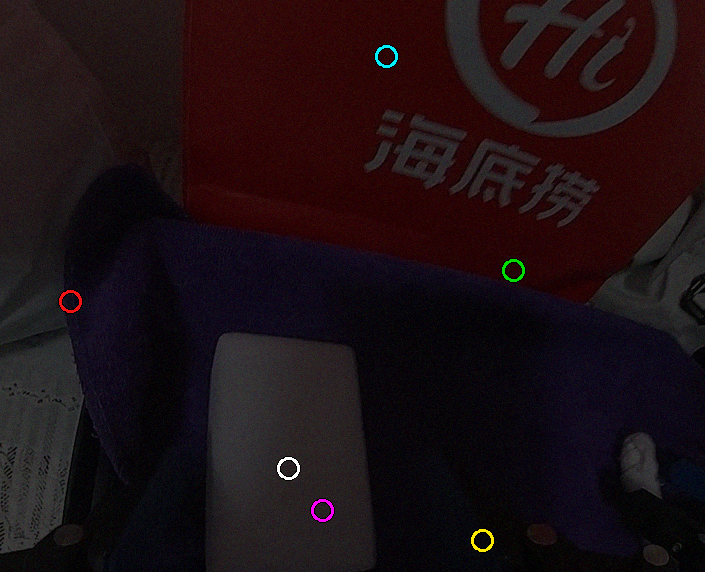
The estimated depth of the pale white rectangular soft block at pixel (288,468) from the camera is 11.8cm.
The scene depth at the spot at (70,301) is 13.0cm.
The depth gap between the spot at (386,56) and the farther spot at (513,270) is 7.9cm.
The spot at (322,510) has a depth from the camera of 11.4cm.
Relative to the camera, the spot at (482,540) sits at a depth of 7.3cm.
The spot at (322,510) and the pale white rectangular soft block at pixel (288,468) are 1.7cm apart.
